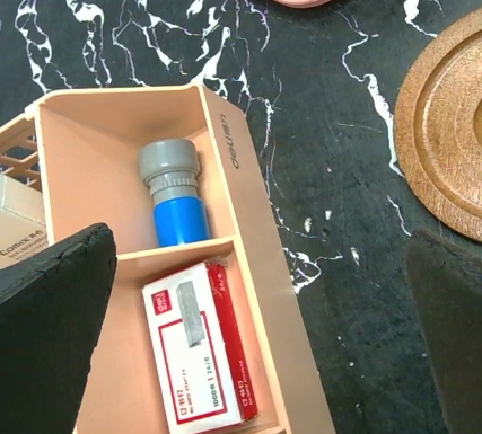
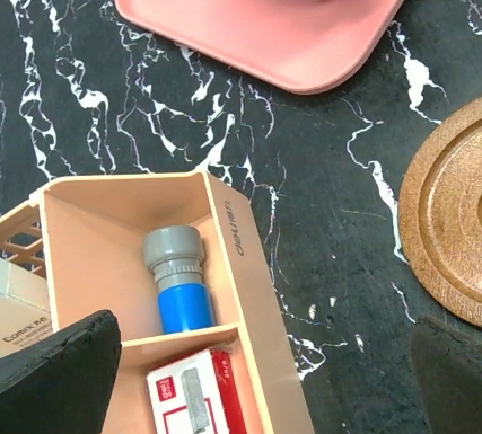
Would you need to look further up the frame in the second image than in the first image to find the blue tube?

no

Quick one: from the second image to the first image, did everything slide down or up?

up

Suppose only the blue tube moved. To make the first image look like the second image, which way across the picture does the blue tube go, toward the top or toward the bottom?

toward the bottom

